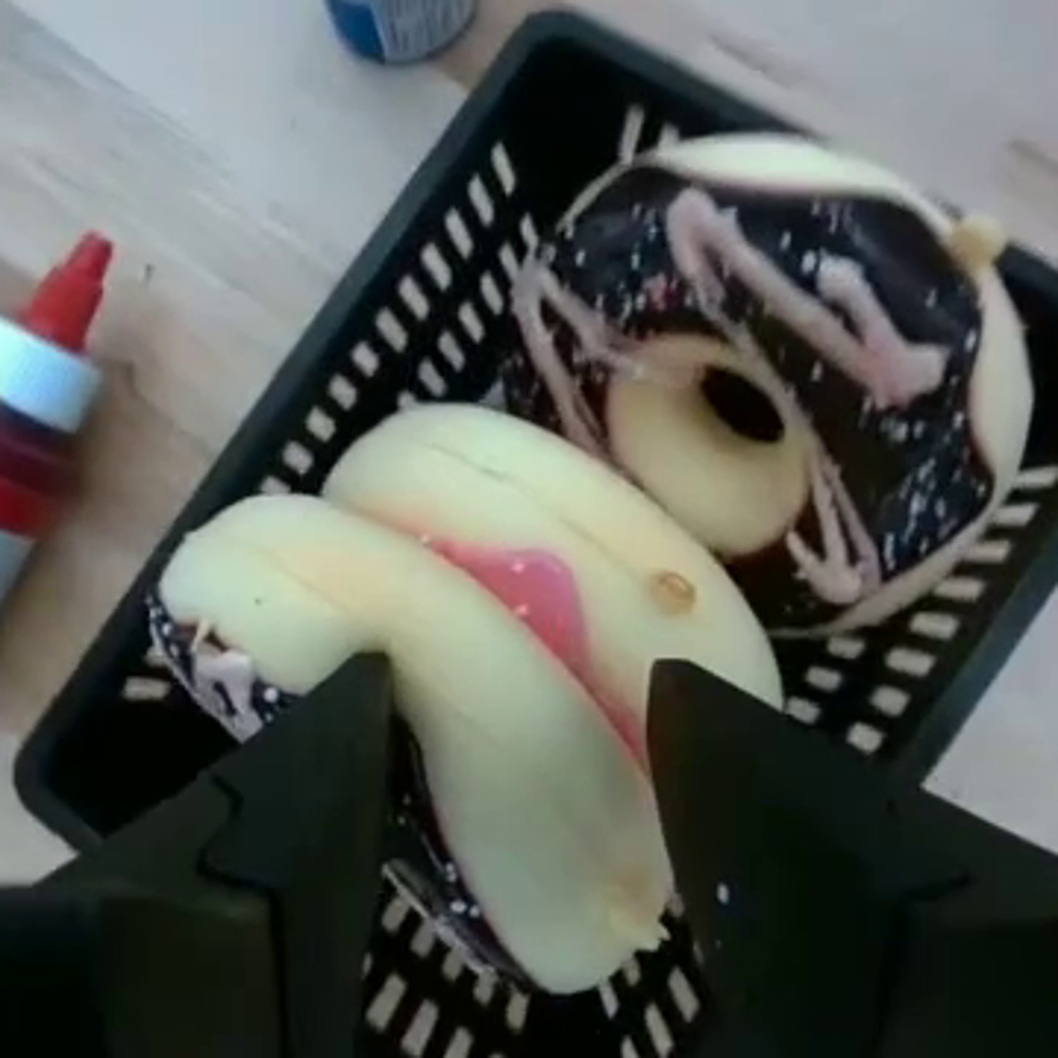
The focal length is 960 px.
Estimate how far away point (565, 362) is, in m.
0.156
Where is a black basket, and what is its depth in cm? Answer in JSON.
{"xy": [580, 101], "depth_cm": 16.0}
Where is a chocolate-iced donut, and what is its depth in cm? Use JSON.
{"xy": [774, 354], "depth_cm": 13.3}
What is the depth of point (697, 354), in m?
0.143
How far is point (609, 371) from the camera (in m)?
0.153
